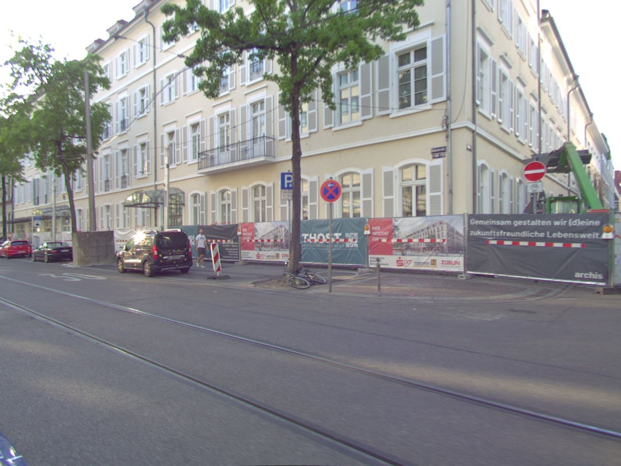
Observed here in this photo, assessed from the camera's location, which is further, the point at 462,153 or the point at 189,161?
the point at 189,161

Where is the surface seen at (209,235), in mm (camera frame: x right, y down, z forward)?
(-5365, 103, 20166)

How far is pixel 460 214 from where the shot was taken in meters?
12.4

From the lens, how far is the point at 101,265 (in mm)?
20950

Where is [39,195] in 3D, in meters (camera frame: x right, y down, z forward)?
(-29.62, -3.92, 40.75)

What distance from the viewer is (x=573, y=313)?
7389mm

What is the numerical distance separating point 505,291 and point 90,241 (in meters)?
20.1

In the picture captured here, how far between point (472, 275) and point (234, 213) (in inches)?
477

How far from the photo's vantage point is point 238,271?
1594 cm

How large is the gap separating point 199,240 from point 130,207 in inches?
336

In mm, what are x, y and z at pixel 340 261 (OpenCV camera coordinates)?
(1166, 1072, 15231)

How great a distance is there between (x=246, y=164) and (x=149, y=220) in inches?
429

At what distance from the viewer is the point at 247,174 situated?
63.9 feet

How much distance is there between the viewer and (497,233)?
1167 cm

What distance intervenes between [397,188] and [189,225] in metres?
13.4

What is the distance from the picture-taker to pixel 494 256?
11.7m

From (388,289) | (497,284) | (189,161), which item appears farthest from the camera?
(189,161)

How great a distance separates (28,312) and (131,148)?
22.4 m

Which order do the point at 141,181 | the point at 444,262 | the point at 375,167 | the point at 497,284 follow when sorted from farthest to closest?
1. the point at 141,181
2. the point at 375,167
3. the point at 444,262
4. the point at 497,284

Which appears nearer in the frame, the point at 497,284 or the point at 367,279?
the point at 497,284

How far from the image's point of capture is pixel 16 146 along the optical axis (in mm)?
20710

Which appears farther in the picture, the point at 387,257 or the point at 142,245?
the point at 142,245

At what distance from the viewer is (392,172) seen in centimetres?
1444
